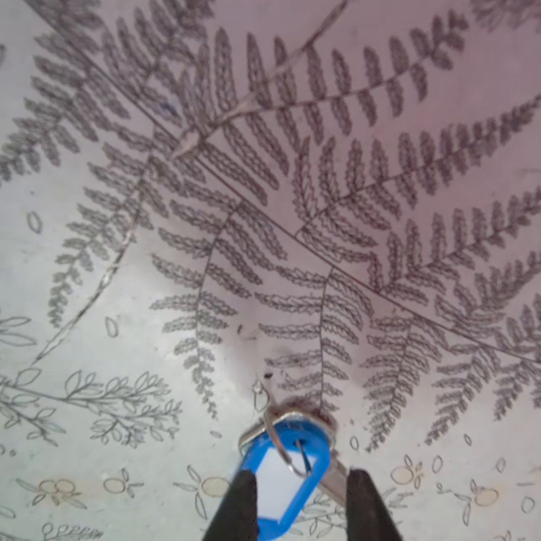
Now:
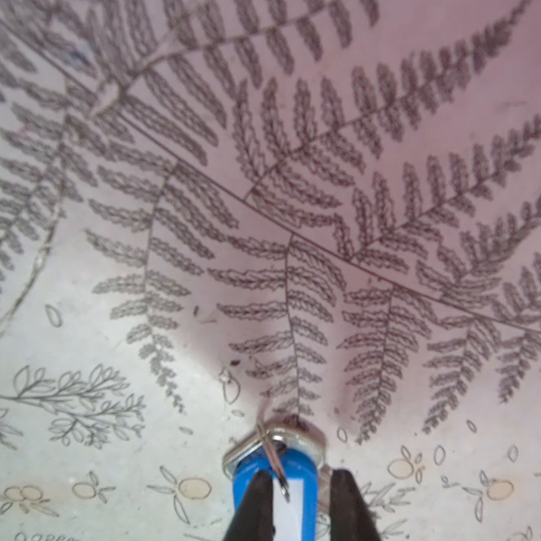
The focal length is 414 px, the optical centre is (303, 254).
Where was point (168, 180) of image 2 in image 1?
[231, 216]
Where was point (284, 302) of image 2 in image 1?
[318, 325]
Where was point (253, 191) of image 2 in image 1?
[303, 229]
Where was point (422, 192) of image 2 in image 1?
[447, 238]
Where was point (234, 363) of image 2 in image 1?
[267, 376]
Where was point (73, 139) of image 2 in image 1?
[153, 176]
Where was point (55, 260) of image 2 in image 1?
[120, 278]
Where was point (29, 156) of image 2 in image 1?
[112, 188]
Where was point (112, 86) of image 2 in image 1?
[194, 134]
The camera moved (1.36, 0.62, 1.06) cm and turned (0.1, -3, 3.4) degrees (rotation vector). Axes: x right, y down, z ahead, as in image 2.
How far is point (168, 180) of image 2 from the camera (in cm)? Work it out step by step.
In image 1: (231, 216)
Lens distortion: small
Corrected for the turn = (231, 216) rotated by (-0.1, 3, -3.4) degrees = (251, 221)
Shift in x = 251 - 168 = 83 px
Pixels from centre = 251 - 303 = -52 px
Depth = (focal length × move right - pixels from centre × move ahead) / shift = (414 × 1.36 - (-52) × 1.06) / 83 = (563.04 - (-55.12)) / 83 = 618.16 / 83 = 7.4 cm
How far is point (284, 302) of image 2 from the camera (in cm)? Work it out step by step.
In image 1: (318, 325)
Lens distortion: small
Corrected for the turn = (318, 325) rotated by (-0.1, 3, -3.4) degrees = (344, 324)
Shift in x = 344 - 284 = 60 px
Pixels from centre = 344 - 303 = 41 px
Depth = (focal length × move right - pixels from centre × move ahead) / shift = (414 × 1.36 - 41 × 1.06) / 60 = (563.04 - 43.46) / 60 = 519.58 / 60 = 8.7 cm
